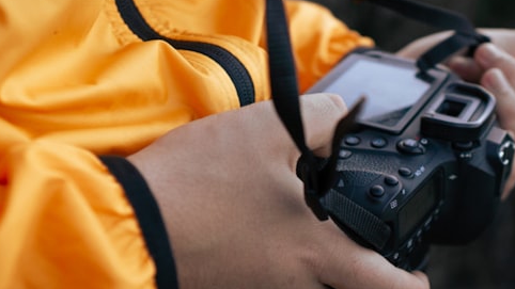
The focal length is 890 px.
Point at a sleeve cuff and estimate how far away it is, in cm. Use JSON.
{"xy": [155, 251], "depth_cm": 39.3}
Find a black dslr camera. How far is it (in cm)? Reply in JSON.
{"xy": [414, 156], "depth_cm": 49.1}
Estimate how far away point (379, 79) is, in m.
0.581
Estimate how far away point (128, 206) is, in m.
0.392
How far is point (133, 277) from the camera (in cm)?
38.4
